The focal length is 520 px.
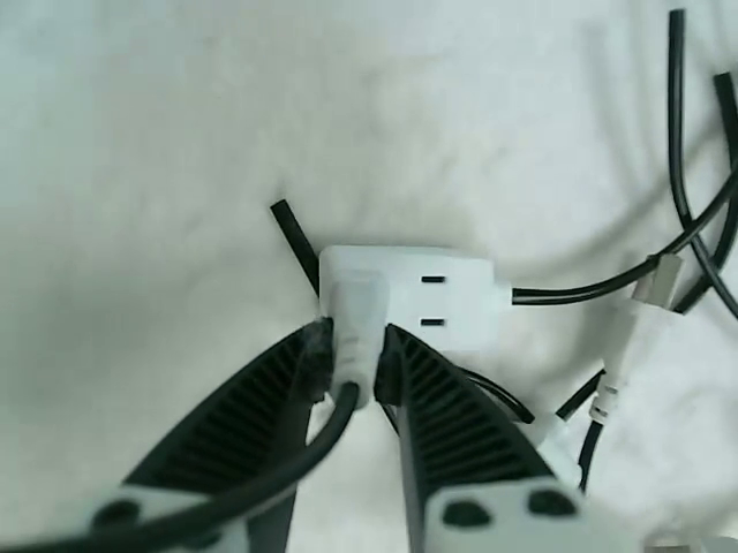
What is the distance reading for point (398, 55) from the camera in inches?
6.19

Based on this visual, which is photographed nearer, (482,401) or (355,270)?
(482,401)

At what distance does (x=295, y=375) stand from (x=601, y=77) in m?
0.128

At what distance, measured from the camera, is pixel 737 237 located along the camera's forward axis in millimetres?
168

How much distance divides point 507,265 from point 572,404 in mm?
50

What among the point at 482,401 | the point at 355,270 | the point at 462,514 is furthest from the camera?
the point at 355,270

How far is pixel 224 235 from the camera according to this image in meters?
0.161

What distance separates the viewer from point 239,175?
159 mm

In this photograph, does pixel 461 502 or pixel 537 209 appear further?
pixel 537 209

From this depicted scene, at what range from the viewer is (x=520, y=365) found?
17.1cm

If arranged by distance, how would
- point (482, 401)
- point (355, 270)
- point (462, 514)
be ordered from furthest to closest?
point (355, 270) → point (482, 401) → point (462, 514)

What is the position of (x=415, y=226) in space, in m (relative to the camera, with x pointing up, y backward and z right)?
(0.013, -0.164, 0.017)

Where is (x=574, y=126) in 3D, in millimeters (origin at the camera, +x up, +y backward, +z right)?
(44, -162, 66)

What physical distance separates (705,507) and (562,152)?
0.134 meters

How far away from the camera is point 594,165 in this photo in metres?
0.164

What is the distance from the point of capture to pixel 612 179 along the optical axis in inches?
6.49

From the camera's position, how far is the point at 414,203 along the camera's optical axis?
6.41 inches

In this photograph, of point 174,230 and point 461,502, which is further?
point 174,230

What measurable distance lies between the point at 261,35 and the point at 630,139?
0.117m

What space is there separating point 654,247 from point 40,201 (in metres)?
0.189

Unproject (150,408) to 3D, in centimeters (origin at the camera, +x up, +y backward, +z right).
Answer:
(-4.4, -16.6, -6.7)

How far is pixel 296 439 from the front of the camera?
10.4cm

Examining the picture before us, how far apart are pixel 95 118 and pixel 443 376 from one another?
12.5 centimetres
